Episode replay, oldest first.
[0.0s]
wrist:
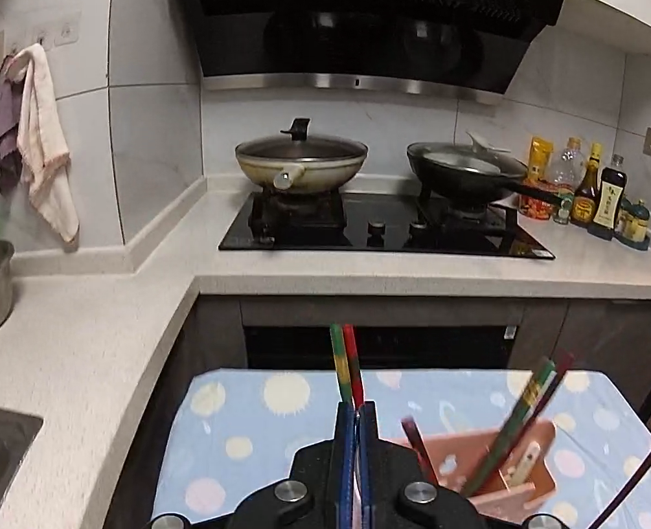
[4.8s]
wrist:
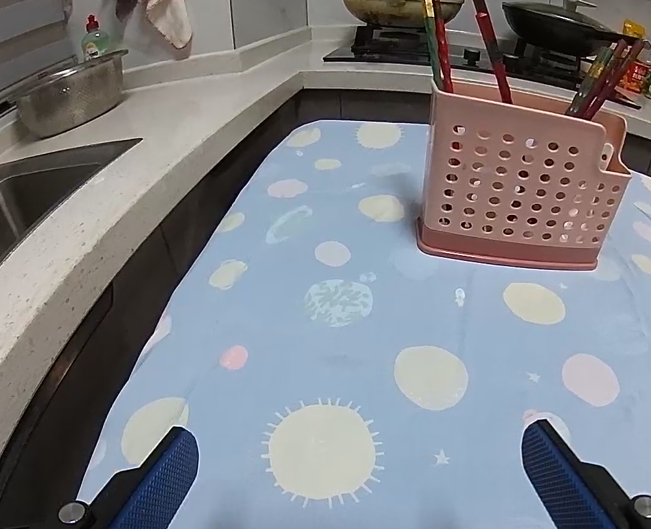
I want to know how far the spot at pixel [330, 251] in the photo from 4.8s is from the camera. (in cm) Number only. 35.0
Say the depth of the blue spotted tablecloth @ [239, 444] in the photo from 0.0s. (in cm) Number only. 43.3
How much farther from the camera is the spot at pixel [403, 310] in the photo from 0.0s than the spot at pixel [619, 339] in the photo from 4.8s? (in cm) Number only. 51.3
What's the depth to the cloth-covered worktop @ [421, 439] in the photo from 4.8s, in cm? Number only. 21.1
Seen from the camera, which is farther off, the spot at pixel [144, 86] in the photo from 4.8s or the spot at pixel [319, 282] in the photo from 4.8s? spot at pixel [144, 86] in the photo from 4.8s
